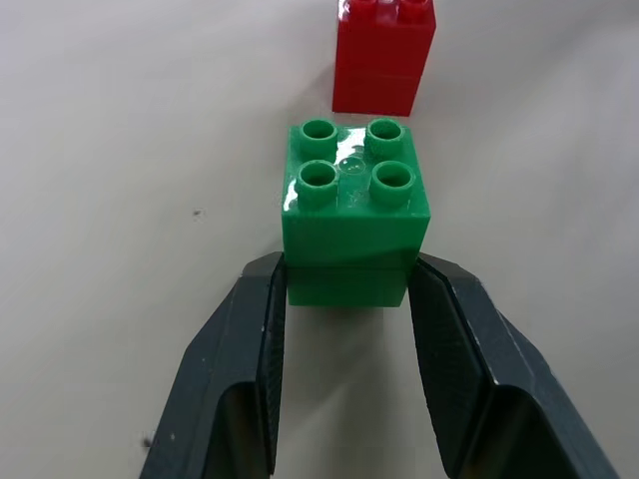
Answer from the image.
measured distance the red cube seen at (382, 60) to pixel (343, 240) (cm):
9.0
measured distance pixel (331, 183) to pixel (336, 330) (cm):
4.4
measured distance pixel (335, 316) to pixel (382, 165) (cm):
4.5
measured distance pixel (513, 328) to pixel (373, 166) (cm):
4.9
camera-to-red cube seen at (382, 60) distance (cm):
14.8
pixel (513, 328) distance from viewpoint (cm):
6.5
